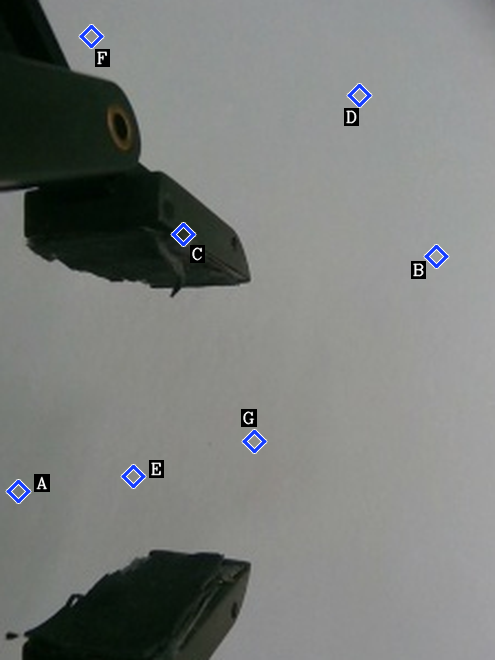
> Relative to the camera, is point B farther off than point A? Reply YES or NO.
YES
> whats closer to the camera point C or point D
point C
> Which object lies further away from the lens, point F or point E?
point F
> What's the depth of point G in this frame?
about 194 mm
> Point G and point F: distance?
about 169 mm
